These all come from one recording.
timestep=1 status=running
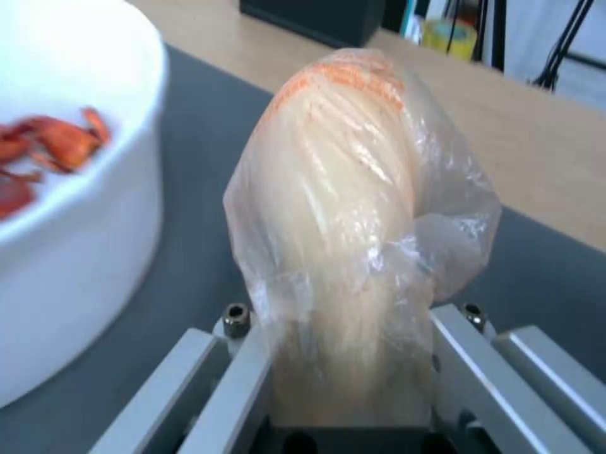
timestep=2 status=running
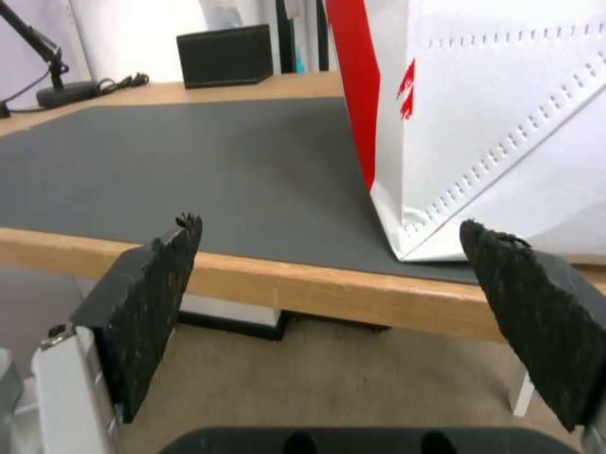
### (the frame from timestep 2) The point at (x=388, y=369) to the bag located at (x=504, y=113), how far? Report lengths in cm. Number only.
100.0

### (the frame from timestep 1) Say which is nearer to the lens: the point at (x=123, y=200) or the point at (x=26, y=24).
point at (x=123, y=200)

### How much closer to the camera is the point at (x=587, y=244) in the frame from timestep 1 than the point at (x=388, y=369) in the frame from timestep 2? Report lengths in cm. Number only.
79.0

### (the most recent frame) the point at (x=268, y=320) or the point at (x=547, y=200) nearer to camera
point at (x=547, y=200)

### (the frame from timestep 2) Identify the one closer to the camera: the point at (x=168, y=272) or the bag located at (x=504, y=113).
point at (x=168, y=272)

